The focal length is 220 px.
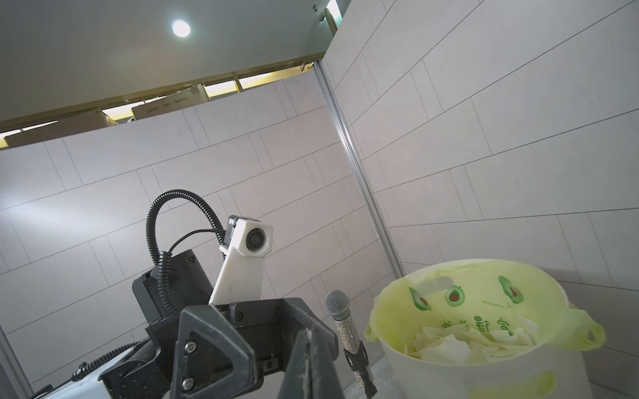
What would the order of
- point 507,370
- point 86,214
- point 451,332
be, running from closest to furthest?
point 507,370, point 451,332, point 86,214

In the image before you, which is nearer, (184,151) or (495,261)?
(495,261)

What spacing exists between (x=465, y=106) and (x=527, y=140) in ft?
0.401

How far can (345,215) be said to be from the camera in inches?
32.09

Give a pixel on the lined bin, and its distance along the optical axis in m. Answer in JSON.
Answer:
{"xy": [484, 372], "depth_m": 0.246}

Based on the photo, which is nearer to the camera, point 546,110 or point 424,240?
point 546,110

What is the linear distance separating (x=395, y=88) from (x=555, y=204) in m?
0.398

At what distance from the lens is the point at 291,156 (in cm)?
77.2

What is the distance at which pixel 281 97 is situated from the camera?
0.778 meters

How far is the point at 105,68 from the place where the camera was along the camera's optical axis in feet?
4.369

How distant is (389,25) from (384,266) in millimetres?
690

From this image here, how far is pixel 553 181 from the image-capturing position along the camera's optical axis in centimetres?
38.2

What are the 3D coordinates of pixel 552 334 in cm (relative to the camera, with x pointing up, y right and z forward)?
(-12.2, 26.0, 23.8)

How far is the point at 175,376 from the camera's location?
169mm

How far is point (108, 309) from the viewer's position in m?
0.580

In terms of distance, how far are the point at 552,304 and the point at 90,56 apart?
6.554 feet

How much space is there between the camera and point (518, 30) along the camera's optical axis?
354 millimetres

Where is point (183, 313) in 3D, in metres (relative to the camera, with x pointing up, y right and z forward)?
(-0.077, -0.103, 0.183)
